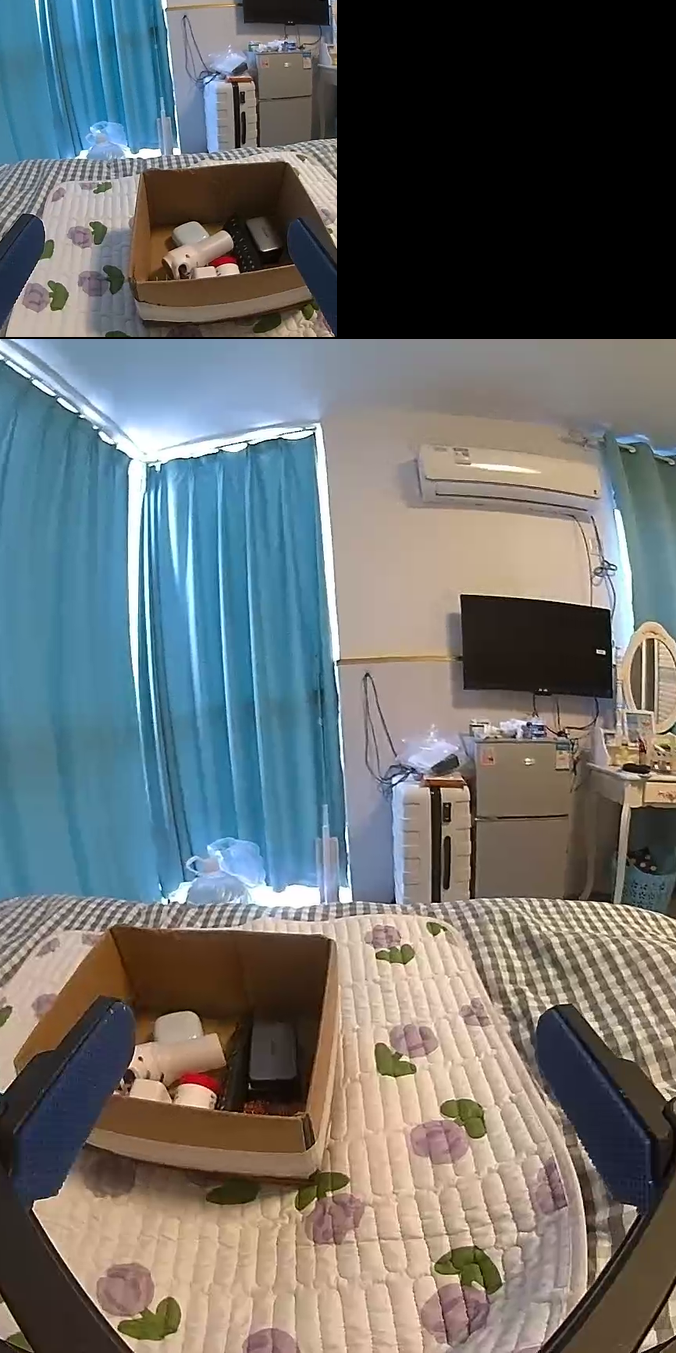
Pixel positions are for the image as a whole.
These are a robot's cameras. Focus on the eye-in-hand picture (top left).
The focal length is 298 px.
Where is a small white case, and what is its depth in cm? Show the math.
Location: (190, 232)
Endpoints: (173, 240), (203, 227)
Span in pixels = √((203 − 173)² + (240 − 227)²) = 33 px
Physical span ≈ 4.8 cm
Distance from the camera = focal length × physical span / span in pixels = 298 × 4.8 / 33 = 43.3 cm
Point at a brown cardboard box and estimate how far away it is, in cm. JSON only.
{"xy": [217, 195], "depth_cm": 43.5}
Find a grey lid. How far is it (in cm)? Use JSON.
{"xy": [266, 234], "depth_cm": 37.9}
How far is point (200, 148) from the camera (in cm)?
236.0
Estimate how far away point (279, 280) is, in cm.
25.7
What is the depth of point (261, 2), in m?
1.940
